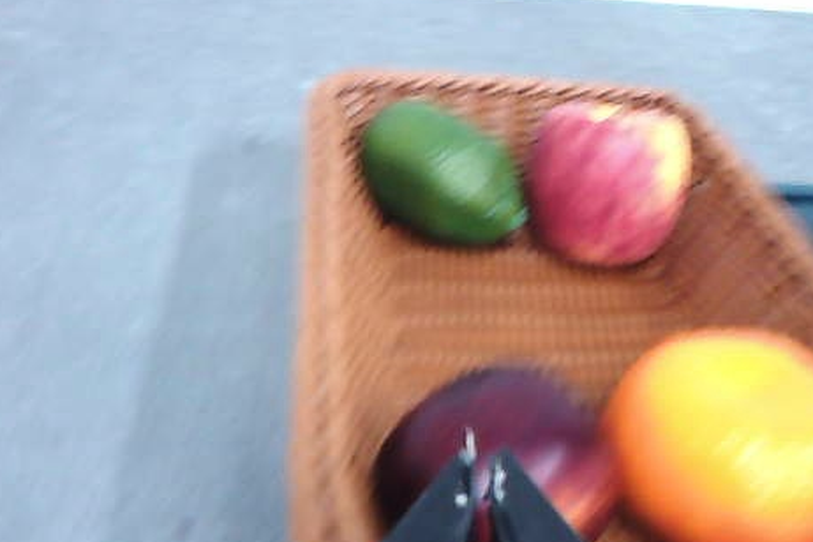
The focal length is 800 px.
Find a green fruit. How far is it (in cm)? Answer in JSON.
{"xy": [445, 173], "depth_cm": 34.5}
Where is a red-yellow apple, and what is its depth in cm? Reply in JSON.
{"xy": [611, 180], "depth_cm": 33.5}
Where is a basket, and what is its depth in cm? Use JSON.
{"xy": [362, 338], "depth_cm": 27.2}
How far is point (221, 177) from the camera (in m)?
0.418
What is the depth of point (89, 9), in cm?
55.9
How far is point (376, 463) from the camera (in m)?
0.229
